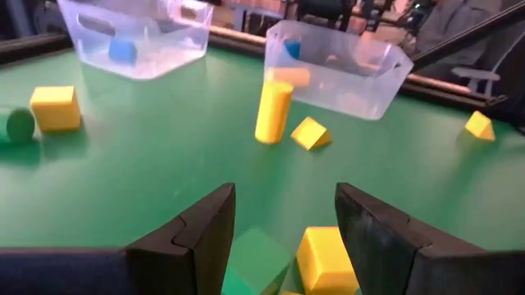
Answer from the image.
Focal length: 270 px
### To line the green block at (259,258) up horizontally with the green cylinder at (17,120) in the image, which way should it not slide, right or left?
Right

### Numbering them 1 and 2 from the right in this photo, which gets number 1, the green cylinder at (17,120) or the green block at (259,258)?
The green block

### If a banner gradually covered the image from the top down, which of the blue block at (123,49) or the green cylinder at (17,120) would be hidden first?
The blue block

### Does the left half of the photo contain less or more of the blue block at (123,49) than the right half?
More

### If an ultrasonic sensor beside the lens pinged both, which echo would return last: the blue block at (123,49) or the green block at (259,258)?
The blue block

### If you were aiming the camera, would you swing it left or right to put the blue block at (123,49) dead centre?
Left

